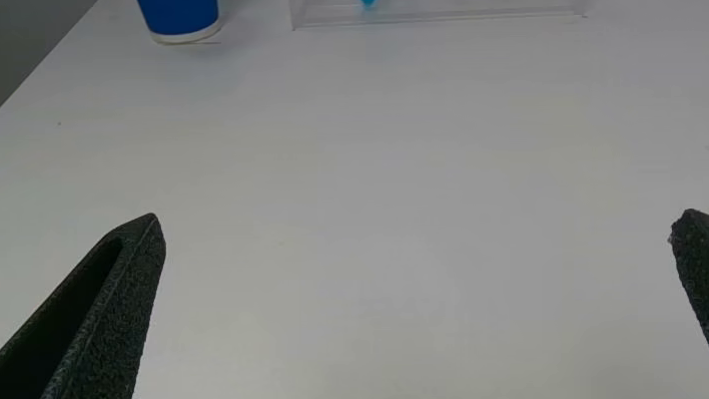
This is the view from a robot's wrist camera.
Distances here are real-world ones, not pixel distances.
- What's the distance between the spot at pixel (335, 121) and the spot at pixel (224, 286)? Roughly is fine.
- 154 mm.
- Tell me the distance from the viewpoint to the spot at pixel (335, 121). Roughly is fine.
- 420 mm.
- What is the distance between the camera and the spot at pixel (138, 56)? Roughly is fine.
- 523 mm.
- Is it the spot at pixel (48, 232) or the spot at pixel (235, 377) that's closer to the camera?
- The spot at pixel (235, 377).
